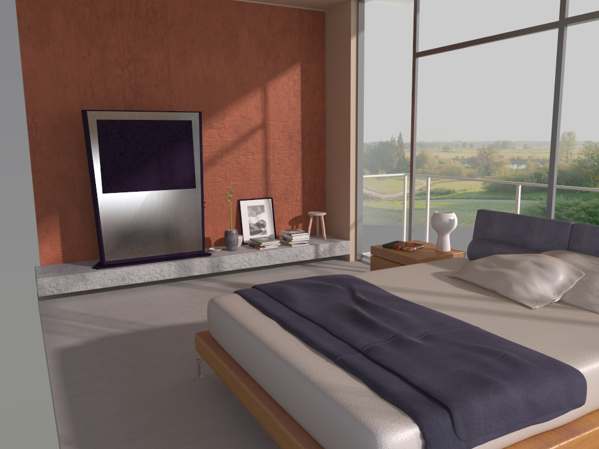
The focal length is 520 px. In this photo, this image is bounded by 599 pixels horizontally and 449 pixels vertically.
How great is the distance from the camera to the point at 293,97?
655 centimetres

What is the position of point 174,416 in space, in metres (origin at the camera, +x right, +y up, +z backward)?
(-0.71, -1.09, -2.94)

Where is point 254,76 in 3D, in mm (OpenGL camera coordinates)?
(-547, 1789, -6257)

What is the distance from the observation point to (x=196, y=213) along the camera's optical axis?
5.67 meters

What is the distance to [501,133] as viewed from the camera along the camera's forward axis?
21.8 metres

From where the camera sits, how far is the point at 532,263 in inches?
129

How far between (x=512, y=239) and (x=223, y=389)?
2395mm

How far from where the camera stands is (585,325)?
271cm

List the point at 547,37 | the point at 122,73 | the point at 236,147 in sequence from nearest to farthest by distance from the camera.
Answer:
1. the point at 122,73
2. the point at 236,147
3. the point at 547,37

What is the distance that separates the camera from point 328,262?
6581 mm

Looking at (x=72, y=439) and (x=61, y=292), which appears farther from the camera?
(x=61, y=292)

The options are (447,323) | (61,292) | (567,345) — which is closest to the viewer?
(567,345)

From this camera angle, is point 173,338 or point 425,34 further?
point 425,34

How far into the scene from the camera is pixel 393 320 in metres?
2.72

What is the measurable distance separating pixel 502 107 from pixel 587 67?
3.47 meters

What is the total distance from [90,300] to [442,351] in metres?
3.87

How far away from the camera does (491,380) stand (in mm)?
2025

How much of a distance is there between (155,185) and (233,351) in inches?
119

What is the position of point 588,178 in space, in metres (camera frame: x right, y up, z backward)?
(11.95, 1.92, -21.47)

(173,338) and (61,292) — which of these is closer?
(173,338)

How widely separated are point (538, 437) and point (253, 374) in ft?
4.34

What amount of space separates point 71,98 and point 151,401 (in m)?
3.56

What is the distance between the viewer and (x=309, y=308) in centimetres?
295
